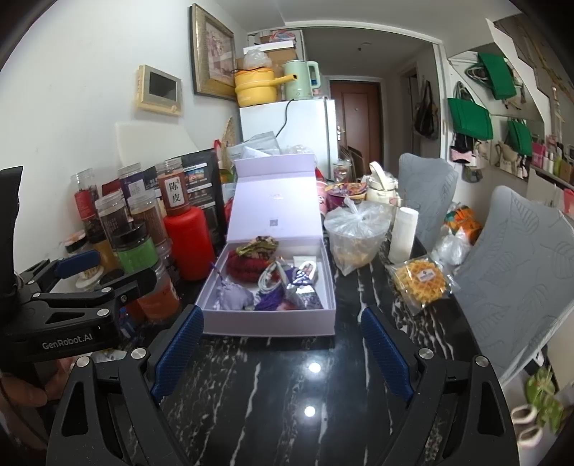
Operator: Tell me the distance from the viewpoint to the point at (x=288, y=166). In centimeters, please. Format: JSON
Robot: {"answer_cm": 60.0}
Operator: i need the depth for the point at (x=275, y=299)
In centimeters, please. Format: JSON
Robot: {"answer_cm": 38.7}
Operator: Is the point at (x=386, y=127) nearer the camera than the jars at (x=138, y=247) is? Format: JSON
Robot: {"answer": false}
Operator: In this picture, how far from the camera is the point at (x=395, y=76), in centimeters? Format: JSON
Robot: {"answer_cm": 229.7}
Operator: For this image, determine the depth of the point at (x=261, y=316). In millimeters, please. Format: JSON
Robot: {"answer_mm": 316}
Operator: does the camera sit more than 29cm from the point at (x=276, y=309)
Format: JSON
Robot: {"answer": true}
